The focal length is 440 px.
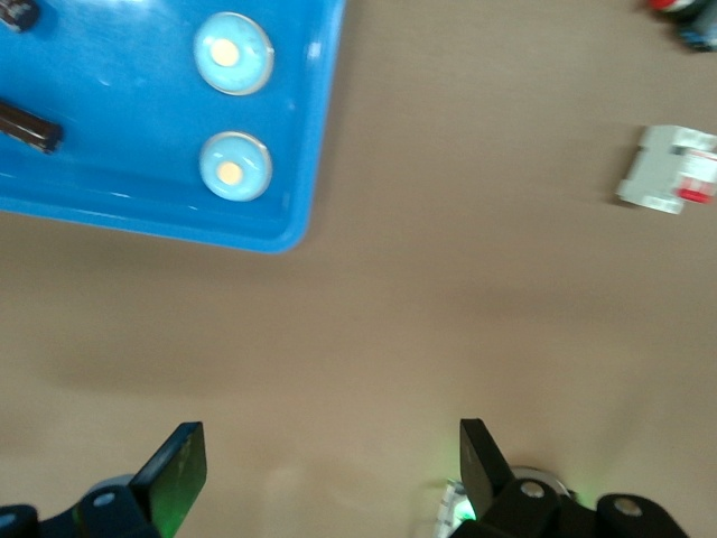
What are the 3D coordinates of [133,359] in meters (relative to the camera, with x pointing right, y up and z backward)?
(-0.262, -0.102, -0.498)

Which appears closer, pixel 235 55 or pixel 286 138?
pixel 235 55

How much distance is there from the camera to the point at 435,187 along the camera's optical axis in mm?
442

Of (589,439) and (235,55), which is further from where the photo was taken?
(589,439)

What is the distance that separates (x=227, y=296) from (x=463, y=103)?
0.313 m

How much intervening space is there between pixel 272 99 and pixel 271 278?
0.182 metres

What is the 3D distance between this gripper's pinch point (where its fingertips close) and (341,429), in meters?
0.419

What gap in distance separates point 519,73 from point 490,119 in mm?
47

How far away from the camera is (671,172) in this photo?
39.8cm

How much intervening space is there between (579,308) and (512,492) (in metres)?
0.461

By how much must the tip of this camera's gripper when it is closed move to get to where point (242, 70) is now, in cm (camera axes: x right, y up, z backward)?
(-8.6, 22.4, -18.9)

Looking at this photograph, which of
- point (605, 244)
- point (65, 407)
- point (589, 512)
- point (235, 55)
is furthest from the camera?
point (65, 407)

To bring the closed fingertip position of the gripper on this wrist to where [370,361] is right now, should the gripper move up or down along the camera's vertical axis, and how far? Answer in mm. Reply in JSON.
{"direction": "down", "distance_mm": 49}

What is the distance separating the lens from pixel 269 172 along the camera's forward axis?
1.330 ft

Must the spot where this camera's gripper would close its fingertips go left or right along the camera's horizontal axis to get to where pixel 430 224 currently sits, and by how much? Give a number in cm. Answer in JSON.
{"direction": "right", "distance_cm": 8.4}

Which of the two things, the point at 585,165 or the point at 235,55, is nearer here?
the point at 235,55

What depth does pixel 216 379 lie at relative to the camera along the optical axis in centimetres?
51.5

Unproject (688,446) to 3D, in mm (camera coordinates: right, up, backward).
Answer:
(463, -249, -608)

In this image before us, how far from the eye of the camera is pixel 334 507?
0.609 meters

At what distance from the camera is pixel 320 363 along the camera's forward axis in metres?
0.516

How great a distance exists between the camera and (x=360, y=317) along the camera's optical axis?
1.625ft

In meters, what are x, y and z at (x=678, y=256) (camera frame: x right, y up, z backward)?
(0.363, 0.017, -0.491)

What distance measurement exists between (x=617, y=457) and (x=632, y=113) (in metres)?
0.468

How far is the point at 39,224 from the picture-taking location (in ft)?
1.417

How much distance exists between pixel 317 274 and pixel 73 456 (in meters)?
0.403

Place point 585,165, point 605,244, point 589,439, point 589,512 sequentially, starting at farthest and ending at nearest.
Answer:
1. point 589,439
2. point 605,244
3. point 585,165
4. point 589,512

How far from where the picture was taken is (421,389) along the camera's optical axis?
1.770ft
